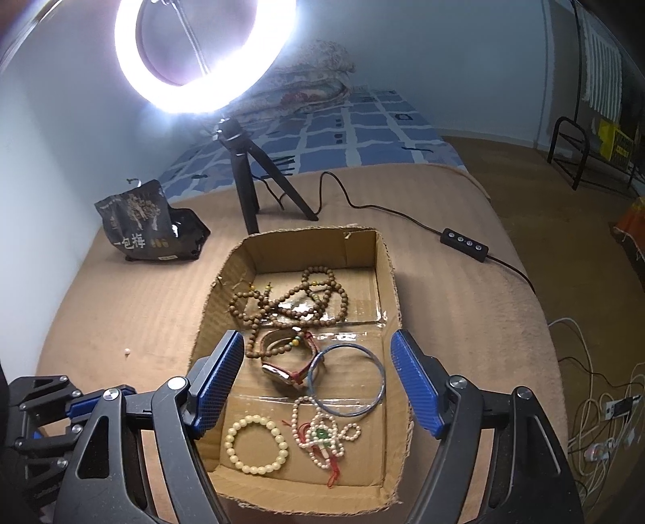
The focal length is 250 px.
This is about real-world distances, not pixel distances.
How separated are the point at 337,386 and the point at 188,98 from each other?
35.6 centimetres

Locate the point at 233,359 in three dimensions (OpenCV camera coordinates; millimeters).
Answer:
(-36, 39, 98)

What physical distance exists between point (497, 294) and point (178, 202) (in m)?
0.667

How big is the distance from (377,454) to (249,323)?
0.628 ft

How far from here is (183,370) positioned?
24.7cm

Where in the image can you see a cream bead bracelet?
[258,448]

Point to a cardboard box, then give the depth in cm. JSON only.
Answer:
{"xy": [387, 282], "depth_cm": 22.7}

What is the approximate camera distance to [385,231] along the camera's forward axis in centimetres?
33.8

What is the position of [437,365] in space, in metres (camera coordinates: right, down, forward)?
(0.046, 0.037, 0.082)

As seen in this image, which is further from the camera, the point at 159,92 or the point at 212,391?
the point at 159,92

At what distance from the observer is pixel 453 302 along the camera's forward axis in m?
0.247

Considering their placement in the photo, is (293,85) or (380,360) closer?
(380,360)

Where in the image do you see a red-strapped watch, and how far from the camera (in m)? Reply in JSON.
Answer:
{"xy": [282, 371], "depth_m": 0.204}

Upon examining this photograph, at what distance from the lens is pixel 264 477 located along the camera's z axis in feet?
0.520

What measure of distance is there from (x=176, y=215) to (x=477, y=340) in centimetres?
42.5

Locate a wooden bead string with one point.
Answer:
(290,302)

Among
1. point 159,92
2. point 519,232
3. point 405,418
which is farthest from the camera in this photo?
point 519,232

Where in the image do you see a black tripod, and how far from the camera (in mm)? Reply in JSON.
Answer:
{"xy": [246, 190], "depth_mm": 299}

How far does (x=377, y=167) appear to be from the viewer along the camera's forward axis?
1.495 feet

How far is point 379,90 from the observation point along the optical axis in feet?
3.537

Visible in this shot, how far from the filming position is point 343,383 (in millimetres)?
212

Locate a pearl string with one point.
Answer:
(323,439)

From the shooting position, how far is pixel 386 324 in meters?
0.221
